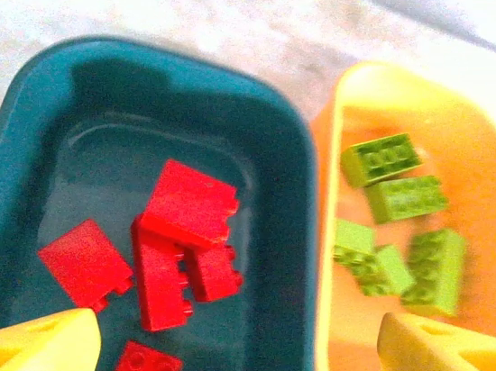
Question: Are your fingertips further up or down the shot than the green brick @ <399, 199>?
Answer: Down

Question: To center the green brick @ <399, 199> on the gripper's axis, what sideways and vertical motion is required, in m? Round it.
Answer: Right: 0.13 m, down: 0.05 m

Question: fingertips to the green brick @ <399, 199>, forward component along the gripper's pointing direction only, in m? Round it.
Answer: 0.18 m

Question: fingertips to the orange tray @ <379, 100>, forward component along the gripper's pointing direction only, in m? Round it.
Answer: 0.22 m

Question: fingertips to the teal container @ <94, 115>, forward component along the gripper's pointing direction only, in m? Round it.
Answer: 0.16 m

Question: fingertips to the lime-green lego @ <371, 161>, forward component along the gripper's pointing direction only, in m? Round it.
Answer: 0.20 m

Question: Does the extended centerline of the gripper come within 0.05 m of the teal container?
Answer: No

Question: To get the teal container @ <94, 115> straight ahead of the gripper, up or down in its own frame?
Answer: Up

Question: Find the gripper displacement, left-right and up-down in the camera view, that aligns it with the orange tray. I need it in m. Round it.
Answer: Right: 0.11 m, up: 0.02 m

